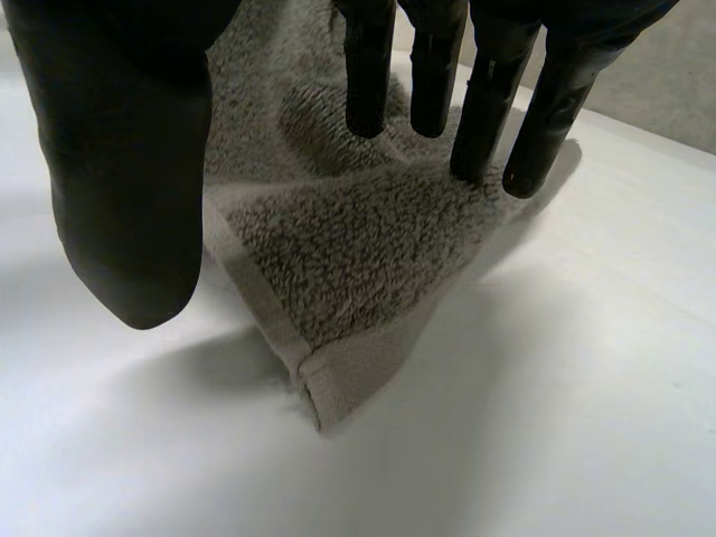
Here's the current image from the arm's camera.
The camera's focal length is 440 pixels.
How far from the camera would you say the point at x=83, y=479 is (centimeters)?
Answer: It's about 19.3 centimeters away.
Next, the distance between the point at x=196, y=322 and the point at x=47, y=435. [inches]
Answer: It comes to 3.5 inches.
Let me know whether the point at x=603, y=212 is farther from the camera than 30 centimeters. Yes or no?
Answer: yes
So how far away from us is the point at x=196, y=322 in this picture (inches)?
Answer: It's about 10.3 inches away.
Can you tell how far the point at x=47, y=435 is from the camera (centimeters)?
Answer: Around 20.6 centimeters.
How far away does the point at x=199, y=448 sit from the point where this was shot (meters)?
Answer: It's roughly 0.207 meters from the lens.
